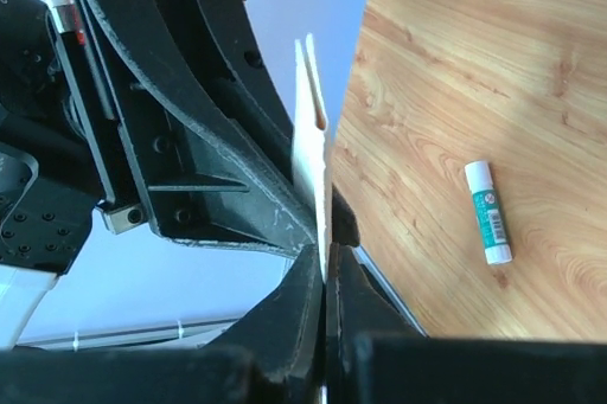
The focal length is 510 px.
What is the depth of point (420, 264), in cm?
53.4
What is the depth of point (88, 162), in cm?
27.8
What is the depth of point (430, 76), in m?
0.512
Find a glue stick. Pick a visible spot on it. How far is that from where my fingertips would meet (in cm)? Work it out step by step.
Where the fingertips would meet: at (305, 253), depth ≈ 14.9 cm
Glue stick: at (479, 175), depth ≈ 42.8 cm
Ahead = object depth - fingertip depth = 42.8 - 14.9 = 27.9 cm
Right of the fingertips ≈ 13.6 cm
Down from the fingertips ≈ -3.1 cm
Straight-line distance = sqrt(ahead^2 + right^2 + down^2) = sqrt(27.9^2 + 13.6^2 + (-3.1)^2) = 31.2 cm
